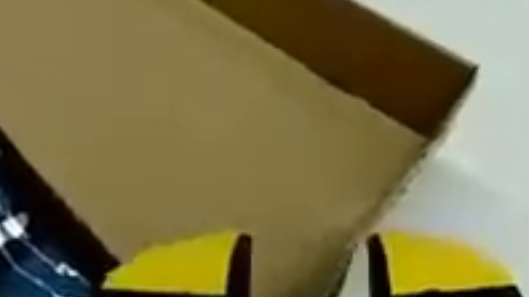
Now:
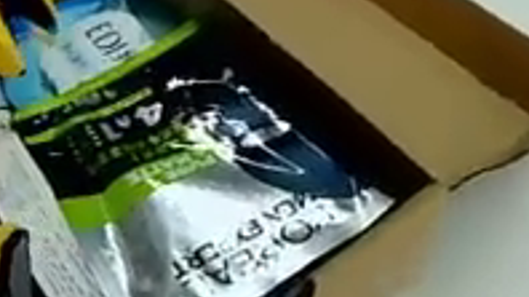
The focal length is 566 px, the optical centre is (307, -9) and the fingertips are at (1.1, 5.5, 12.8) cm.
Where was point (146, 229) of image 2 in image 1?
out of view
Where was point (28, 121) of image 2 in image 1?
out of view
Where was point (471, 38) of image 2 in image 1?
[316, 30]
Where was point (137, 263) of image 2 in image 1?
out of view
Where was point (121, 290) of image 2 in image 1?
out of view
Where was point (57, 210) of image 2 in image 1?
out of view
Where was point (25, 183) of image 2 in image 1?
out of view
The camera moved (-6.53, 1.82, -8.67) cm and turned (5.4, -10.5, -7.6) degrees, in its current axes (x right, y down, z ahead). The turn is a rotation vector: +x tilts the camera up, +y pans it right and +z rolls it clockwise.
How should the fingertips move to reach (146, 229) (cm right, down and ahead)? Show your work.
Same point in image 1: out of view, so can't triangulate
Depth ≈ 20.0 cm
Right of the camera ≈ -6.3 cm
Down from the camera ≈ 9.3 cm
Offset = (right, down, depth) − fingertips = (-6.3, 9.3, 20.0) − (1.1, 5.5, 12.8) = (-7.4, 3.8, 7.2) cm
Between the fingers? no
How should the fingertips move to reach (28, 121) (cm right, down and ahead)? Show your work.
Same point in image 1: out of view, so can't triangulate
Depth ≈ 25.8 cm
Right of the camera ≈ -14.3 cm
Down from the camera ≈ 6.7 cm
Offset = (right, down, depth) − fingertips = (-14.3, 6.7, 25.8) − (1.1, 5.5, 12.8) = (-15.4, 1.2, 13.0) cm
Between the fingers? no
